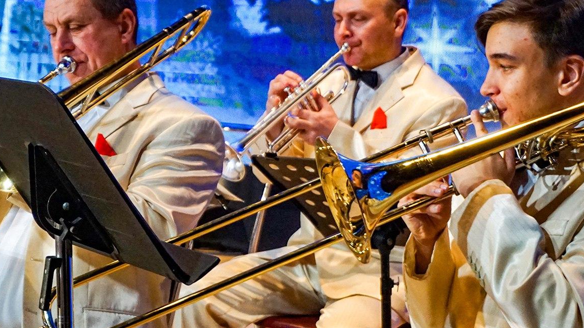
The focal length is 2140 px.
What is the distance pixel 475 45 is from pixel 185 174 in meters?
6.13

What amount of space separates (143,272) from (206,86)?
8.17 meters

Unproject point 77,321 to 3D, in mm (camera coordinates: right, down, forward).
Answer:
(-542, 398, 5389)

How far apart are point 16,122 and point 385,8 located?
15.0ft

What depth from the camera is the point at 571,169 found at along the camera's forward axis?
438 cm

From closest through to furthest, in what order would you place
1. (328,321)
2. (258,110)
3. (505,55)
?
1. (505,55)
2. (328,321)
3. (258,110)

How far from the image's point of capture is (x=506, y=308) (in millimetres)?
4064

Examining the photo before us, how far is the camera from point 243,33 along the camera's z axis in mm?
13230

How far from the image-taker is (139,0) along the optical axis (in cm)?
1396

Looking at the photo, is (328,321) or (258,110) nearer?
(328,321)

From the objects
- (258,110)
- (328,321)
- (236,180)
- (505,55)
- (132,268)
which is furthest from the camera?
(258,110)

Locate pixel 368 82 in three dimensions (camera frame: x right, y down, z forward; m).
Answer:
(0.31, -0.33, 8.61)

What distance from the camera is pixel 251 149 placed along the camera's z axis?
953cm

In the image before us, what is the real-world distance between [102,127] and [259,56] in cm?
719

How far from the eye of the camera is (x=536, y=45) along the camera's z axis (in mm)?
4466

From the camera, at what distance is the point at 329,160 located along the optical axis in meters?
4.26

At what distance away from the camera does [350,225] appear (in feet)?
13.9

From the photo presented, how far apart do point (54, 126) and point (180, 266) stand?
353mm

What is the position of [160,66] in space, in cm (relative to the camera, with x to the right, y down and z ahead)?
(-85, -63, 1376)

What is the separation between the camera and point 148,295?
554cm

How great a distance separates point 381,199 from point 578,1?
2.23ft

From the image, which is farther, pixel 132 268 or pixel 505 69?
pixel 132 268

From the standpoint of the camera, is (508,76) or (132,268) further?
(132,268)
